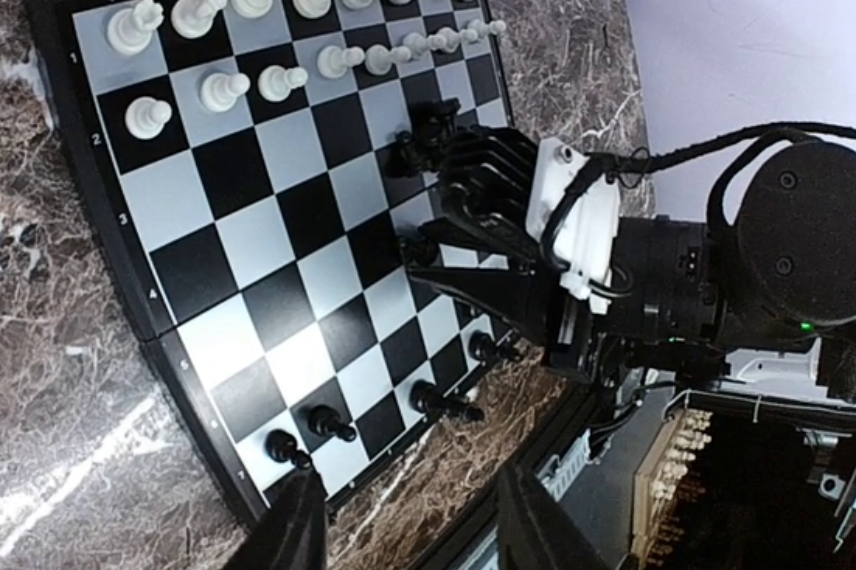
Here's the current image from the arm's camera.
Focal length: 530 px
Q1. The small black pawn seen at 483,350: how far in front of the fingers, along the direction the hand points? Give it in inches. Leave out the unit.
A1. 8.1

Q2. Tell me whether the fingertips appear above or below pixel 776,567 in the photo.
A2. above

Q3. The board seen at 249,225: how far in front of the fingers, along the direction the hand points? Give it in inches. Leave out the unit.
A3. 5.4

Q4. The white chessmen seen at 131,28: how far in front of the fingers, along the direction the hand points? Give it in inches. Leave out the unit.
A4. 4.8

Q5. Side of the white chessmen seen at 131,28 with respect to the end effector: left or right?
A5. left

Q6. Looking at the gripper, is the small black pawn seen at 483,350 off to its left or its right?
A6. right

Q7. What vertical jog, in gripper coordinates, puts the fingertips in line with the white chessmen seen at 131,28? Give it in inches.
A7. up: 3.1

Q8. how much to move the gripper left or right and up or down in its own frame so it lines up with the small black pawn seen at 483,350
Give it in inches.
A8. right: 2.0, then down: 5.1

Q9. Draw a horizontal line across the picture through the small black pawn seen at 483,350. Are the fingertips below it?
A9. yes

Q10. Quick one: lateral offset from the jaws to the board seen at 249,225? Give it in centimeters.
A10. left: 6.7

